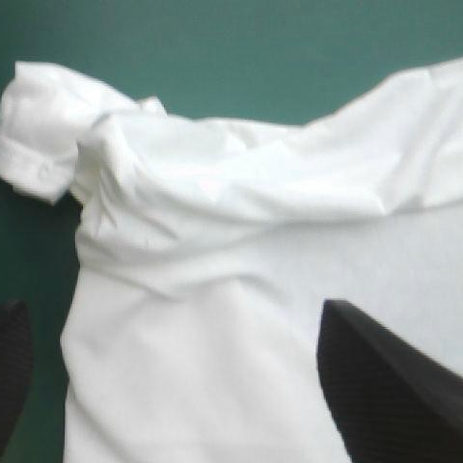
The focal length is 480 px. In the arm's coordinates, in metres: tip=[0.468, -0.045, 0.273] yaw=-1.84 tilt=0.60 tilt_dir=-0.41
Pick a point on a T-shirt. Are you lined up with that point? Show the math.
T-shirt: at (255, 251)
Spot straight below the gripper: (150, 326)
Offset right in the image: about 0.071 m
Offset up in the image: about 0.047 m
Image right, in the arm's axes = (cos(yaw), sin(yaw)) = (cos(-1.84), sin(-1.84)) = (-0.266, -0.964)
Image up, in the arm's axes = (-sin(yaw), cos(yaw)) = (0.964, -0.266)
Move = offset right * image right + offset up * image up = 0.071 * (-0.266, -0.964) + 0.047 * (0.964, -0.266) = (0.026, -0.081) m
Goal = tip + move = (0.468, -0.045) + (0.026, -0.081) = (0.494, -0.126) m
Length of the move = sqrt(0.026^2 + (-0.081)^2) = 0.085 m
Lined up (within 0.02 m)? 0.085 >= 0.02, so no
